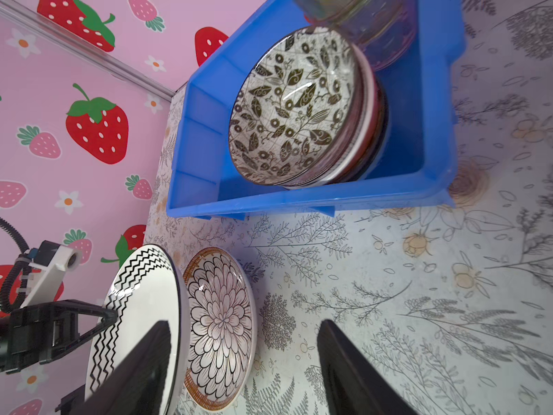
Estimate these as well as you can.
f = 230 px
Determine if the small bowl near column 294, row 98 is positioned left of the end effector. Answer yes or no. no
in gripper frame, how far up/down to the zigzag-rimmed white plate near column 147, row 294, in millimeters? 165 millimeters down
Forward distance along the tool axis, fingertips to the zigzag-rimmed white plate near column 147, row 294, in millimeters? 174 millimeters
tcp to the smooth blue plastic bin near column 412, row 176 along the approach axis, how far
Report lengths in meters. 0.061 meters
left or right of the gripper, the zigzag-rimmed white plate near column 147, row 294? left
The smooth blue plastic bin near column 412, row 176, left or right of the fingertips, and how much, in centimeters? 9.7 centimeters right
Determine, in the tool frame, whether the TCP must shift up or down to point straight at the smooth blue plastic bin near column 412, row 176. up
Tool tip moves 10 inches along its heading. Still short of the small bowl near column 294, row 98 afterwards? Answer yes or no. no
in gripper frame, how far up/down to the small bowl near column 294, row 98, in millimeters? 69 millimeters up
